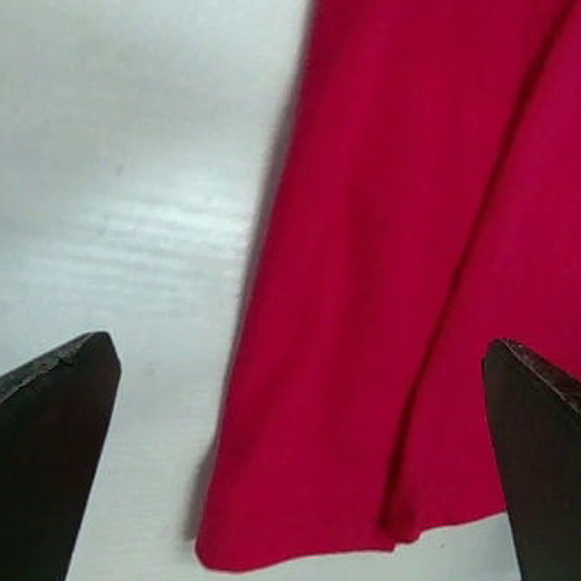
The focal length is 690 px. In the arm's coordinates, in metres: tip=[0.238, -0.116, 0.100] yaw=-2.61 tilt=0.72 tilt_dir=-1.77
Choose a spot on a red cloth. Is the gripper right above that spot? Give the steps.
Red cloth: at (534, 18)
Going straight down, the gripper lands at: (172, 244)
Gap right in the picture ≈ 0.135 m
Gap up in the picture ≈ 0.067 m
Picture right, in the arm's axes = (cos(yaw), sin(yaw)) = (cos(-2.61), sin(-2.61)) = (-0.862, -0.507)
Picture up, in the arm's axes = (-sin(yaw), cos(yaw)) = (0.507, -0.862)
Move = gap right × picture right + gap up × picture up = 0.135 × (-0.862, -0.507) + 0.067 × (0.507, -0.862) = (-0.082, -0.126) m
New position = tip + move = (0.238, -0.116) + (-0.082, -0.126) = (0.156, -0.242) m
Length of the move = √((-0.082)² + (-0.126)²) = 0.150 m
Lined up (within 0.02 m)? 0.150 ≥ 0.02, so no
